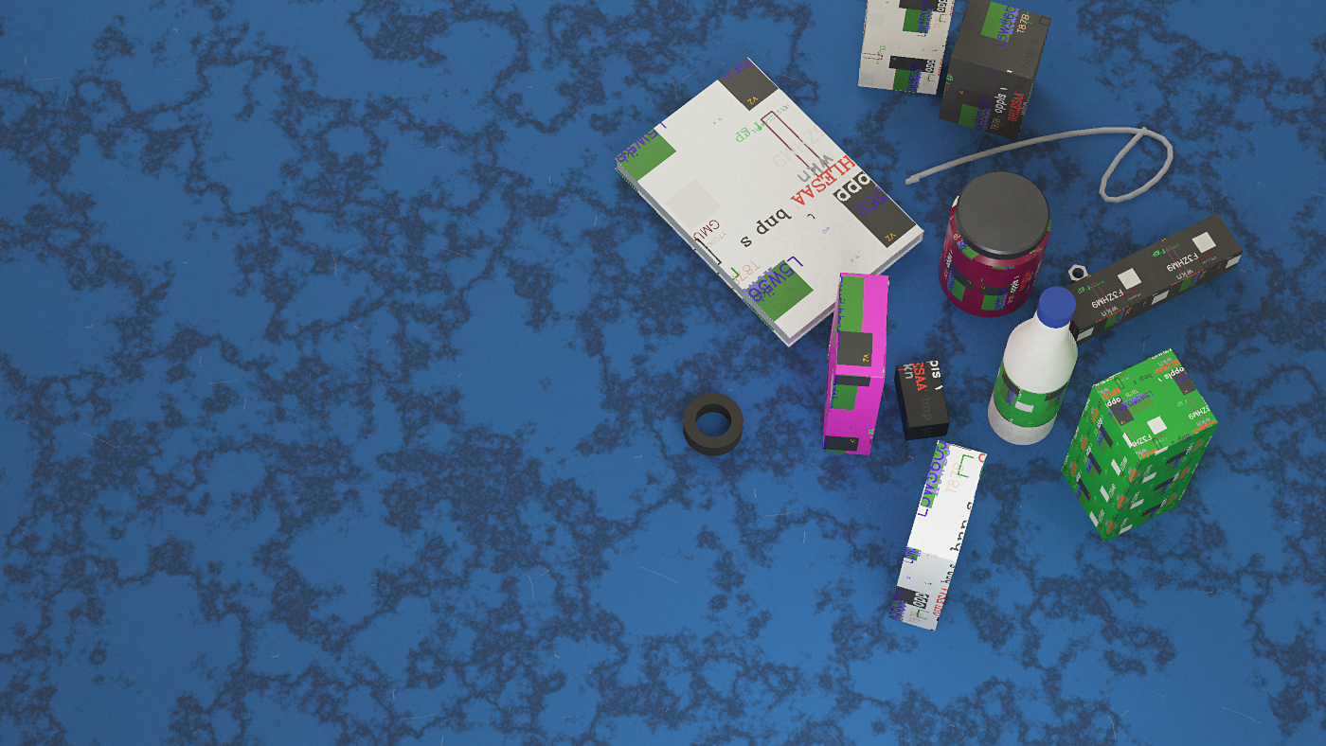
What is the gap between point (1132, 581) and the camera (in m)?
2.397

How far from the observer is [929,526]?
2.228 m

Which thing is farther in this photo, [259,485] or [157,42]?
[157,42]

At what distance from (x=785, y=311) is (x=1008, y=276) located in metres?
0.204

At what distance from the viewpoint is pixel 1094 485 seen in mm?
2370

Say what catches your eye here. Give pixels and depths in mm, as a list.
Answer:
- box (994, 67): 2474 mm

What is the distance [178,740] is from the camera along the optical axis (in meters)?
2.332

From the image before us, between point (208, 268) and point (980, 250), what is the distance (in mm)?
701

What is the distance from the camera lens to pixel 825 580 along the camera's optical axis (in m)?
2.395

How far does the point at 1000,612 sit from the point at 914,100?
51.0cm

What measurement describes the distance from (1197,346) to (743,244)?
16.54 inches

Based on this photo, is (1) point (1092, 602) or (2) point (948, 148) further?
(2) point (948, 148)

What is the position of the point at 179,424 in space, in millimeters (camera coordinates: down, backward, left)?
(46, -2450, 430)

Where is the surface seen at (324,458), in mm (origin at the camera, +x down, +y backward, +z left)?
(76, -2437, 300)

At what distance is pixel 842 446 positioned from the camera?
2429 mm

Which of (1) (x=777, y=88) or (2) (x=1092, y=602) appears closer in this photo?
(2) (x=1092, y=602)

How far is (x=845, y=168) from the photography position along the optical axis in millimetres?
2538

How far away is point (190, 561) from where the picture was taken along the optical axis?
2397 millimetres
